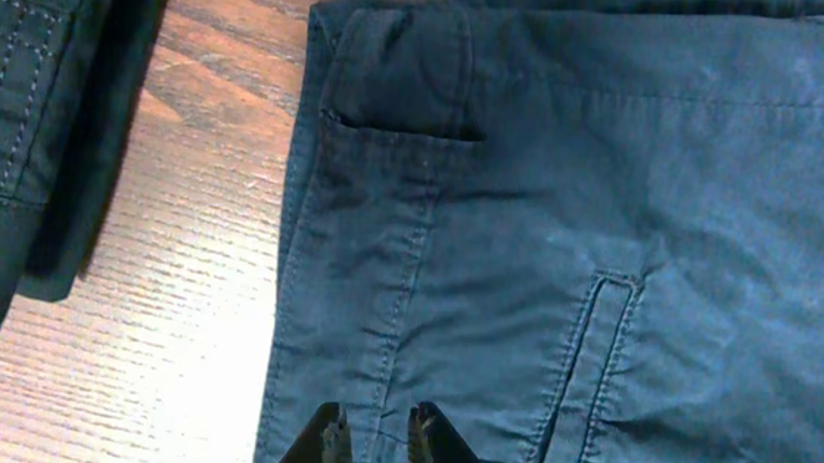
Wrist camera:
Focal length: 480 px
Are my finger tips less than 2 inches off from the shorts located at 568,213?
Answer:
no
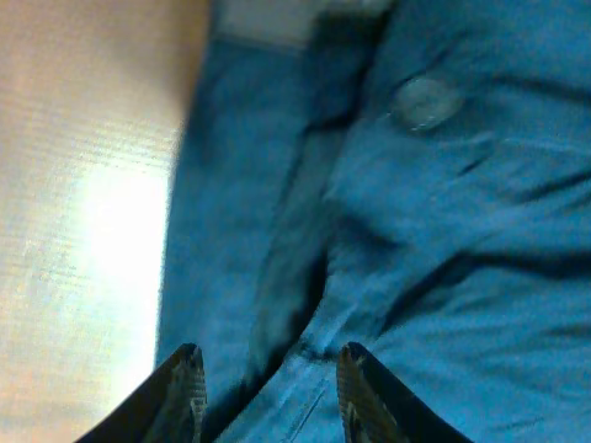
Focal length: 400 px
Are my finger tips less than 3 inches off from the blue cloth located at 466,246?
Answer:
no
